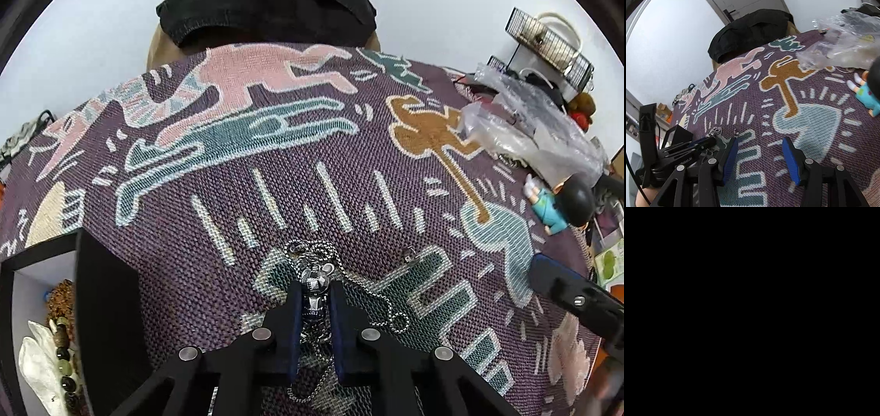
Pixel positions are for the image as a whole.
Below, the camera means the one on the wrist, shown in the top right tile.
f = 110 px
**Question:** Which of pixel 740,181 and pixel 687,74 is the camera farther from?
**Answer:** Pixel 687,74.

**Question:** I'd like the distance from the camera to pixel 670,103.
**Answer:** 199.6 cm.

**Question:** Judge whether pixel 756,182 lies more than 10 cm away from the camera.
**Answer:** Yep.

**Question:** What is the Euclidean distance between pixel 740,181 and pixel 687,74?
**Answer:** 197.7 cm.

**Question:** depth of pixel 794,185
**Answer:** 10.5 cm.

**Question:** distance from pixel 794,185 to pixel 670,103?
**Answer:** 267.6 cm.

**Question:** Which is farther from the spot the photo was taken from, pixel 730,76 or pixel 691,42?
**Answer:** Pixel 691,42.

